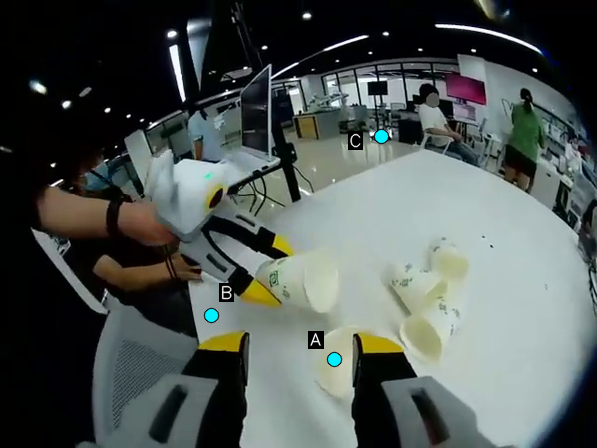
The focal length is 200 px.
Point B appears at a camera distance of 32.7 cm.
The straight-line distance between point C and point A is 418.6 cm.
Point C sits 333.3 cm from the camera.
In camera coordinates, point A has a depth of 16.0 cm.
